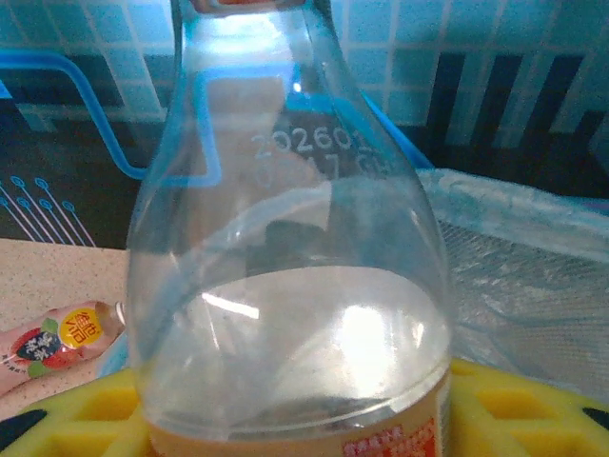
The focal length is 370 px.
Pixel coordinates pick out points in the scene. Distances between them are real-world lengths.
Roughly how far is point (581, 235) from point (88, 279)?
1.891ft

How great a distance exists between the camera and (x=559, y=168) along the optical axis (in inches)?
13.81

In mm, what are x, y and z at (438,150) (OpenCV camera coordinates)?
(128, -79, 360)

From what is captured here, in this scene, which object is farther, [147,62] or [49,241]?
[49,241]

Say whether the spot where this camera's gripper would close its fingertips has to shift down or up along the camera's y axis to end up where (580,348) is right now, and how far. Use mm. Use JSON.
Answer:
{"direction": "down", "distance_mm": 27}

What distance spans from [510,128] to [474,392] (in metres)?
0.327

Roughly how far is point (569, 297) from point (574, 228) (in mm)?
38

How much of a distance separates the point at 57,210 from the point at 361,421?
600mm

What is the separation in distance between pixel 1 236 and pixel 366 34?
2.117ft

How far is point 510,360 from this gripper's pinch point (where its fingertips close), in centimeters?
18.8

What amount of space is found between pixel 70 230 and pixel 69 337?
8.37 inches

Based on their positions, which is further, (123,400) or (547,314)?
(547,314)

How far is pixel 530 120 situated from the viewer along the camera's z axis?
0.322m

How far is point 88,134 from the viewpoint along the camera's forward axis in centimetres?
41.9

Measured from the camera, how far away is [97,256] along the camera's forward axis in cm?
56.3

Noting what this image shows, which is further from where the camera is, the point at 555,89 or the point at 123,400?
the point at 555,89

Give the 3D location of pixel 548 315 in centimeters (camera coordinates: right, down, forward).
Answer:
(13.4, 4.6, 20.3)

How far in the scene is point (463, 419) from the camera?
65mm

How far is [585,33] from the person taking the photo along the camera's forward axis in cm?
26.9

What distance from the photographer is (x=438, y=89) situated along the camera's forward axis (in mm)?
317

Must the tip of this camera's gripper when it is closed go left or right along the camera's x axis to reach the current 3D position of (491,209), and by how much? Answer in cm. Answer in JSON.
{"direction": "right", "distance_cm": 9.7}

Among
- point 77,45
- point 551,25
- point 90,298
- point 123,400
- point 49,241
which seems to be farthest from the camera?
point 49,241

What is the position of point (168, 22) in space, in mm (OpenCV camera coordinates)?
(-117, -179, 315)

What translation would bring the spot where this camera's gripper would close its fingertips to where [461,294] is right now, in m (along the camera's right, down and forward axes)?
(0.096, 0.004, 0.138)

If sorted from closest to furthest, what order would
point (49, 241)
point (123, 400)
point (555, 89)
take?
point (123, 400), point (555, 89), point (49, 241)

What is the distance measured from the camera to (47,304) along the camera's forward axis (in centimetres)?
51.0

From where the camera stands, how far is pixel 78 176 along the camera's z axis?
47.2 cm
